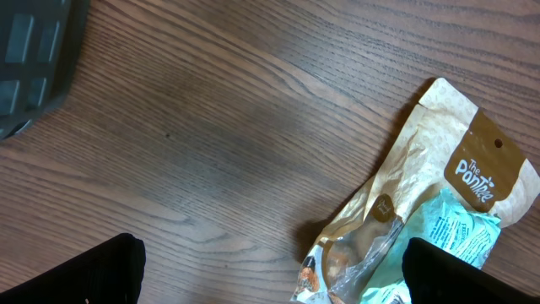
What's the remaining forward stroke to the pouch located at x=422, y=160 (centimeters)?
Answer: 11.3cm ahead.
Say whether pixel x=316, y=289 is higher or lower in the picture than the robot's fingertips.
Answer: Pixel x=316, y=289 is lower in the picture.
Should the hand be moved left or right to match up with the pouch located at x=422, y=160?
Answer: Should be right.
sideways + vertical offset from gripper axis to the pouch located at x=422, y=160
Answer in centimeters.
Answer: Go 11.6cm right and 2.5cm down.
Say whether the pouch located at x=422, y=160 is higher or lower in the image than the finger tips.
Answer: The pouch located at x=422, y=160 is higher in the image.
